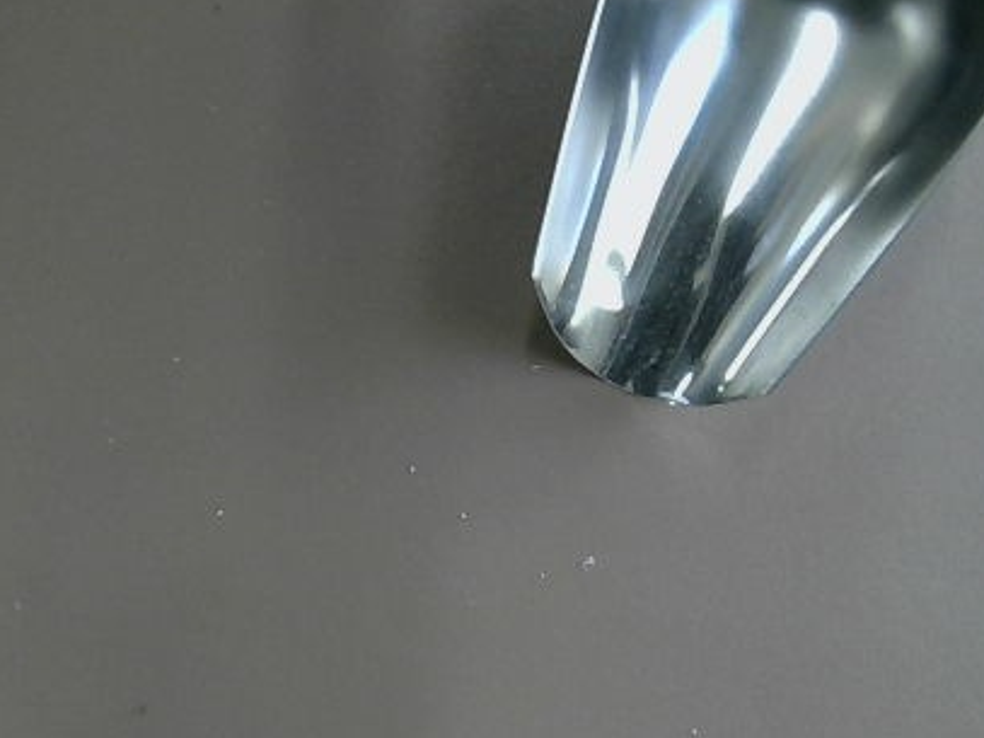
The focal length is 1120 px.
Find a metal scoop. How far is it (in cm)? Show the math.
Pixel: (791, 68)
Opposite edges: (576, 90), (932, 179)
Span in the image = sqrt((932 - 576)^2 + (179 - 90)^2) = 367 px
Actual span: about 9.0 cm
Depth = focal length * actual span / span in the image = 1120 * 9.0 / 367 = 27.5 cm
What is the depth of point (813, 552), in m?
0.302
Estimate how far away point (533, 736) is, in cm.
30.4
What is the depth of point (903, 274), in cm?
30.2
